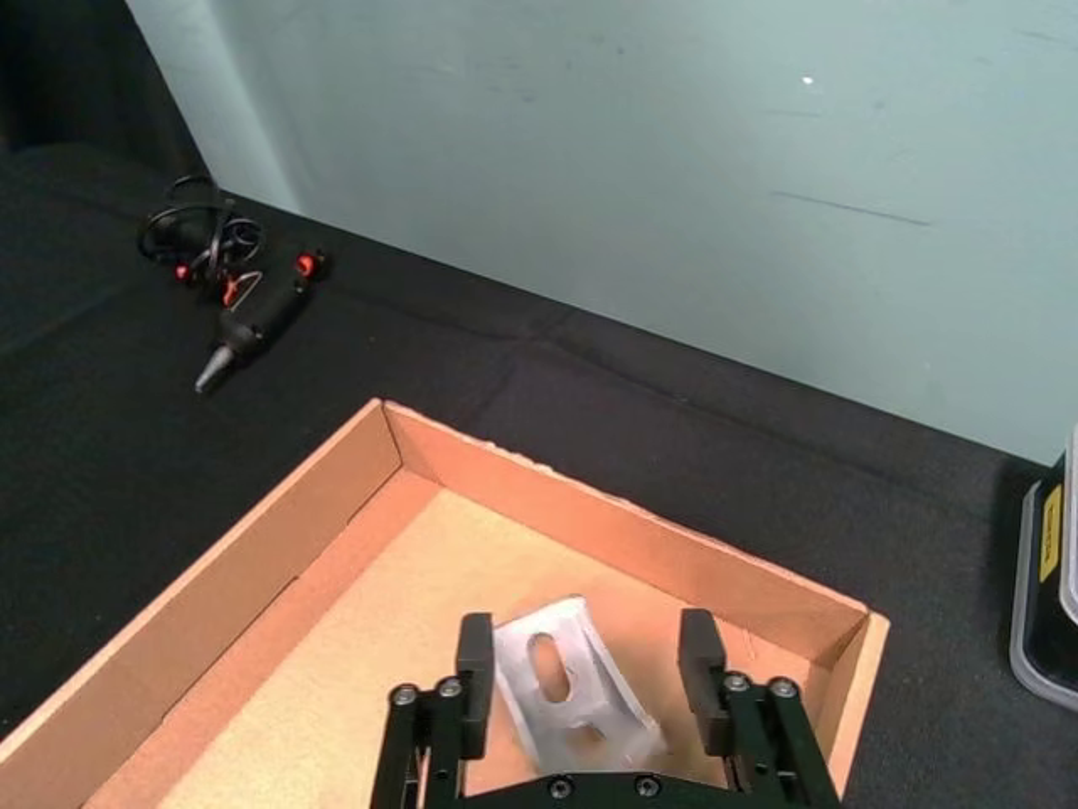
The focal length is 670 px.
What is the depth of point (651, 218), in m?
0.64
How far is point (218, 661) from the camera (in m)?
0.24
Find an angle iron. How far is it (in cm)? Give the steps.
Position in the image: (570, 696)
Edge pixels: (514, 725), (621, 672)
Size in pixels = √((621 − 514)² + (725 − 672)²) = 119 px
Physical size ≈ 3.6 cm
Depth = focal length × physical size / size in pixels = 670 × 3.6 / 119 = 20.3 cm
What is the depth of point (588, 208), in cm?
67.9
